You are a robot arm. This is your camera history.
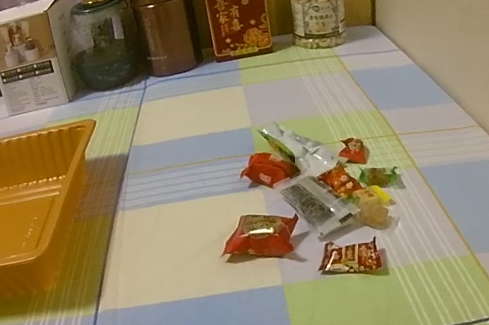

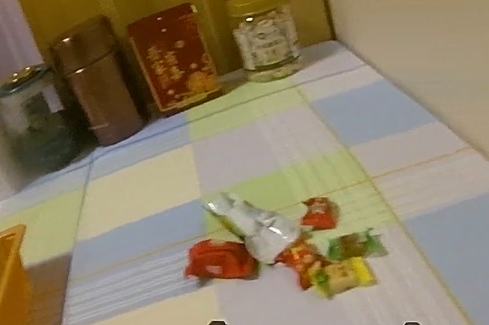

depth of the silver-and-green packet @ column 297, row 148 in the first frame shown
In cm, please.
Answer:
Its depth is about 54.4 centimeters.
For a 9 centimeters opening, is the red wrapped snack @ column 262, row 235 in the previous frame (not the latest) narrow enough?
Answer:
Yep
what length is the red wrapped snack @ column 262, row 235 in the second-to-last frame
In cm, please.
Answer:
Around 5.9 centimeters long.
